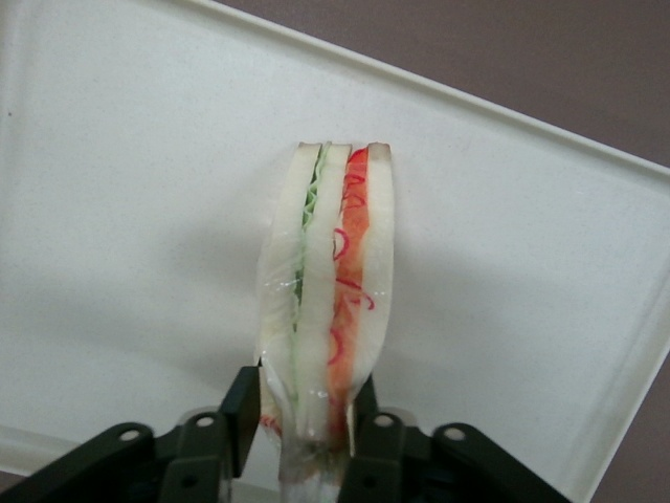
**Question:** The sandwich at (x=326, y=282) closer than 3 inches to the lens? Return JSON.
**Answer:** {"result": false}

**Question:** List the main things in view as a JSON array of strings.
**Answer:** ["wrapped sandwich", "white tray", "black gripper", "brown surface"]

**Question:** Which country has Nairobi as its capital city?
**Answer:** Nairobi is the capital of Kenya.

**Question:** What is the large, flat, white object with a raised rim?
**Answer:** A white tray

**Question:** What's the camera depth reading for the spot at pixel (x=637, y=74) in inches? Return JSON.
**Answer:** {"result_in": 8.0}

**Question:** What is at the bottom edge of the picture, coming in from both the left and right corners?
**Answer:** Black gripper jaws

